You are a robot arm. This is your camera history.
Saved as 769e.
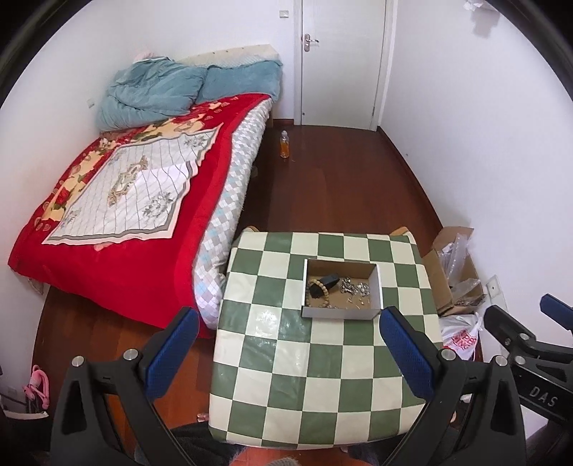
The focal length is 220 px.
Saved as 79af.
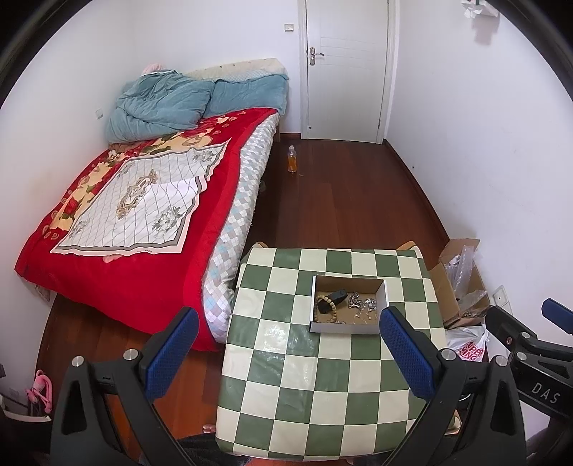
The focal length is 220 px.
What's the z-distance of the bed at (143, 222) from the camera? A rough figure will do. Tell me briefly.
Looks like 71 centimeters.
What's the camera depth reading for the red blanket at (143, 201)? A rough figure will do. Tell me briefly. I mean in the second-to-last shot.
It's about 71 centimeters away.
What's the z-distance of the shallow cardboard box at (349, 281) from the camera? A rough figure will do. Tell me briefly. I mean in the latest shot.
About 52 centimeters.
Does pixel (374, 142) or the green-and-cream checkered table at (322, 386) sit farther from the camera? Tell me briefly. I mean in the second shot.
Pixel (374, 142) is the farther one.
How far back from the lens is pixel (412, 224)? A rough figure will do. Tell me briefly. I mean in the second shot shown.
It's roughly 134 centimeters from the lens.
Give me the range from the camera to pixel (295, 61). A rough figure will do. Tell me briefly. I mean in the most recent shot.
About 156 centimeters.
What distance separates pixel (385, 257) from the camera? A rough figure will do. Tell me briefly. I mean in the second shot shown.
63 centimeters, roughly.
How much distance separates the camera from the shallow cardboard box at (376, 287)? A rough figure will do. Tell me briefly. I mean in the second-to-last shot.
Around 49 centimeters.
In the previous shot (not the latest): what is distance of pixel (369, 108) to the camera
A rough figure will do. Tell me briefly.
Maybe 192 centimeters.
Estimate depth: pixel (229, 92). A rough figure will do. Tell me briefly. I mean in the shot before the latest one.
About 152 centimeters from the camera.
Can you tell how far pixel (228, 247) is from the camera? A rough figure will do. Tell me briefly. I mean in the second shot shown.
67 centimeters from the camera.
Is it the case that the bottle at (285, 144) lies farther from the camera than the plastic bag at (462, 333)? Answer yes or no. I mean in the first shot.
Yes.
